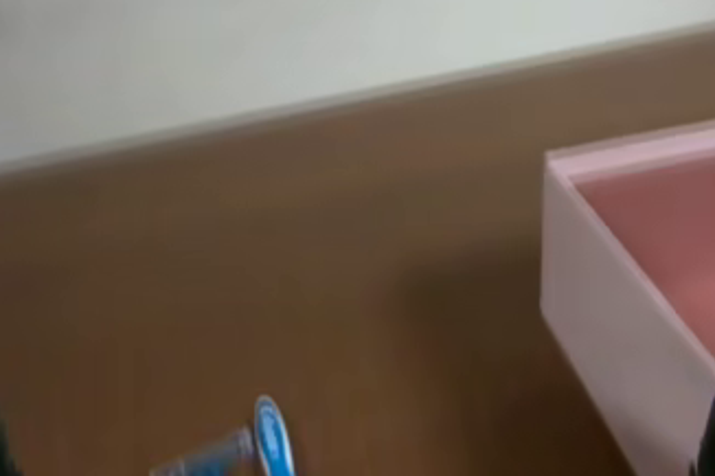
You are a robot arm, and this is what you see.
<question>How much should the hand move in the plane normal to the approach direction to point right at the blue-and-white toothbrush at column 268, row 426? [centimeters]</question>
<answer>4.1 centimeters left, 16.6 centimeters down</answer>
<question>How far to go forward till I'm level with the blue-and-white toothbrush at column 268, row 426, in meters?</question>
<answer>0.168 meters</answer>
